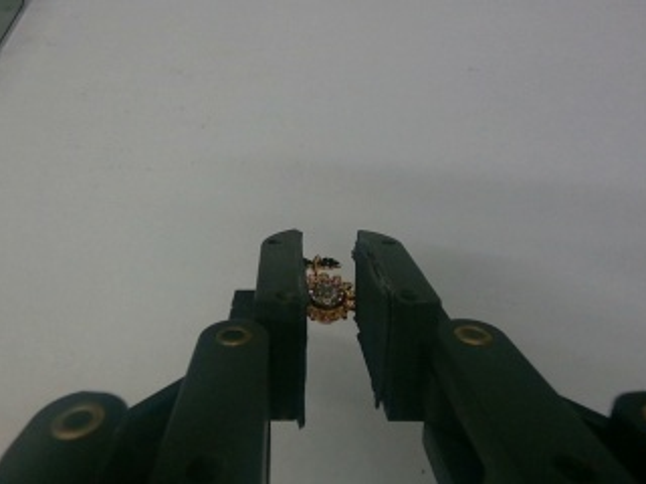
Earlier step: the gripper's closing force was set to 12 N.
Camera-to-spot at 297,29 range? 0.202 m
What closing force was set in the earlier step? 12 N
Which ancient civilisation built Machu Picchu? The Inca
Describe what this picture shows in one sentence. A dark two-jawed gripper has a small gold-coloured ornament with a sparkly centre between its jaws, above a plain pale surface.
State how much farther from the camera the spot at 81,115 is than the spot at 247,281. 0.055 m
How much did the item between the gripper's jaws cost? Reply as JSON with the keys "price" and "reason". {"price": null, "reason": "The photo can't show what the item cost."}
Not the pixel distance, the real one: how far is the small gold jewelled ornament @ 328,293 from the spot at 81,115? 0.180 m
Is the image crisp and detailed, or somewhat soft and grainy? Somewhat soft and grainy
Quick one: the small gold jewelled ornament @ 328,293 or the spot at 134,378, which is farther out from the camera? The spot at 134,378
